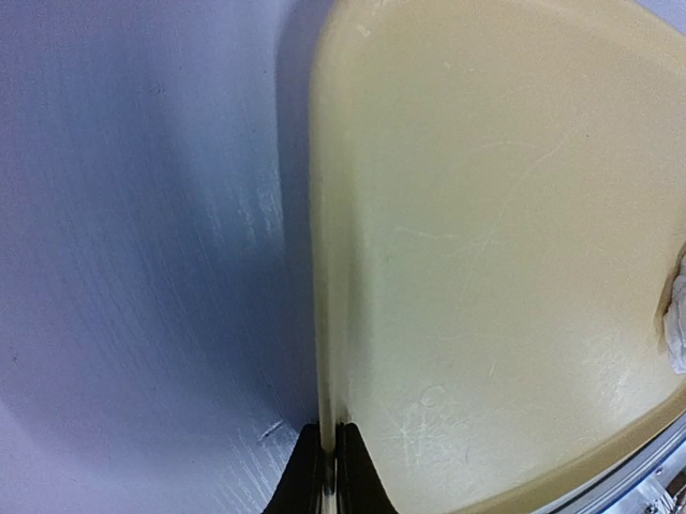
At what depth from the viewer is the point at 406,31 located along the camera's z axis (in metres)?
0.064

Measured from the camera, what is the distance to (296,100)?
64mm

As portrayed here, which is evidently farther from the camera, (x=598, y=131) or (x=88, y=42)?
(x=598, y=131)

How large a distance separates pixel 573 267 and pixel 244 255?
0.096 meters

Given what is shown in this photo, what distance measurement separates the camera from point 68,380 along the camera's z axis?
0.248ft

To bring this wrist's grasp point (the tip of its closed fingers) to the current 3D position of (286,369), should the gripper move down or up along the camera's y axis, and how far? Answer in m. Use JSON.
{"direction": "up", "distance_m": 0.022}

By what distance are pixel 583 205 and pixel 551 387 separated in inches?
2.73

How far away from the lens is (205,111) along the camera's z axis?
0.203 ft

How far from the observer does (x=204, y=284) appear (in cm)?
7.4

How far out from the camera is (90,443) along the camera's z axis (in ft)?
0.276

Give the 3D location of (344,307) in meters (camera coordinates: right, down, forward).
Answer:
(0.002, 0.013, 0.081)

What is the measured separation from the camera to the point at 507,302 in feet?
0.308

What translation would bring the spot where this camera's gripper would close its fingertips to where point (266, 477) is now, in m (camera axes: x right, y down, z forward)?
(-0.022, 0.022, 0.008)

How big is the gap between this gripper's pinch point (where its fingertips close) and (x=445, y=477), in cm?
6.3

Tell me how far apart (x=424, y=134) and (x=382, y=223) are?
0.070ft

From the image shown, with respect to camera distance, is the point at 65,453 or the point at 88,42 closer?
the point at 88,42

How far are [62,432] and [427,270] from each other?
4.62 inches

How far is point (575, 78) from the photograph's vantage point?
7.7cm

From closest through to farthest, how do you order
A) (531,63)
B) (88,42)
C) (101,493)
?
(88,42) < (531,63) < (101,493)

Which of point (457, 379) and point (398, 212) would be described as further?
point (457, 379)

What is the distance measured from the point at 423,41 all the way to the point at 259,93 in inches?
1.40

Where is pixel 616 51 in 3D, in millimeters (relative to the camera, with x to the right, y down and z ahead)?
(85, -60, 75)

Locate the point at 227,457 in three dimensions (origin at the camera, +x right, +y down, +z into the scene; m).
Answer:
(-0.032, 0.063, 0.095)

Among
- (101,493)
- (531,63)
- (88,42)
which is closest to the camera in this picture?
(88,42)

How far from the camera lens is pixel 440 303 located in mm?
88

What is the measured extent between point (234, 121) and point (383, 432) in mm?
93

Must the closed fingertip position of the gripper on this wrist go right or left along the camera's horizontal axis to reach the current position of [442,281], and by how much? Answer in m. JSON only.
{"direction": "right", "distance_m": 0.026}
